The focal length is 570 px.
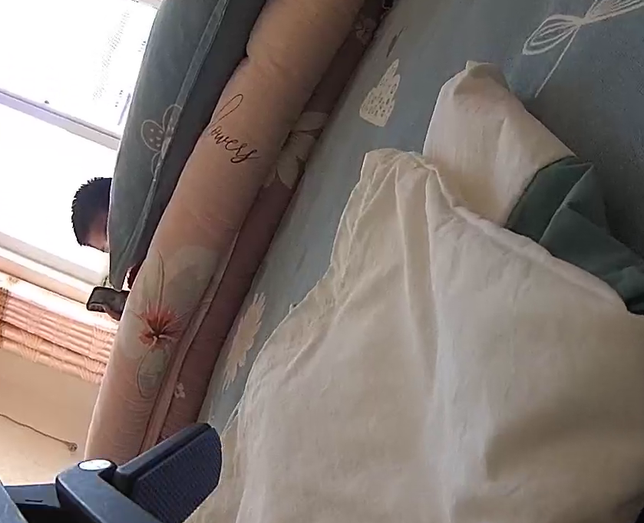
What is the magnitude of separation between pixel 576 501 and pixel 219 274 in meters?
0.855

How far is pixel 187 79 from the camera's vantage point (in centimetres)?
87.2

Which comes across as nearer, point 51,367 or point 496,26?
point 496,26

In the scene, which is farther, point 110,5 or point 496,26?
point 110,5

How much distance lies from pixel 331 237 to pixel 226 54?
0.487m

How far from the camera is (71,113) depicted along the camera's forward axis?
2440 millimetres

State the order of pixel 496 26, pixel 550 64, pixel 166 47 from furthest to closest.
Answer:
pixel 166 47 > pixel 496 26 > pixel 550 64

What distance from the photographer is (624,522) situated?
0.083 metres

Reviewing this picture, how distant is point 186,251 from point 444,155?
2.331 ft

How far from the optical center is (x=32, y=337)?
255.6 centimetres

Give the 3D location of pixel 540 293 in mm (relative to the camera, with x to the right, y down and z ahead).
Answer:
(45, 6, 111)

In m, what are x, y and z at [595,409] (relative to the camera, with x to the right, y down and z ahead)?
(0.048, 0.026, 0.090)

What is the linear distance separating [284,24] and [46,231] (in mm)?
2278

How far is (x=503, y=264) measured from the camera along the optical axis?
0.127 metres

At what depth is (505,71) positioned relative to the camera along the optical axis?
0.961 ft

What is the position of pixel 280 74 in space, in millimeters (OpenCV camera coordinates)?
(-64, -265, 784)

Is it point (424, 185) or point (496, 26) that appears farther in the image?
point (496, 26)

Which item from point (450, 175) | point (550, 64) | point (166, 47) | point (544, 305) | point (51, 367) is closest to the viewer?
point (544, 305)

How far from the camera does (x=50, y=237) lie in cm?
263.2

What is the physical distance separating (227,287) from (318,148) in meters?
0.274

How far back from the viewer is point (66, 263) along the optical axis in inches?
104.88

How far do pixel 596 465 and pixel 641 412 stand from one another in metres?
0.012

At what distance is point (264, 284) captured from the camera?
0.785 meters
